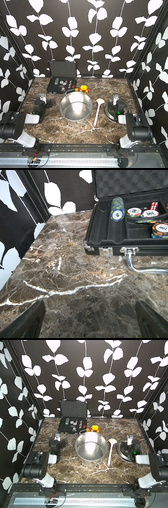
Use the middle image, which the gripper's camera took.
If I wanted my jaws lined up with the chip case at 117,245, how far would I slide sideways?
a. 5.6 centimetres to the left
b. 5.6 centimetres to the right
b
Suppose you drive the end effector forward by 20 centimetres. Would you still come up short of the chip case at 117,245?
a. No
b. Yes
a
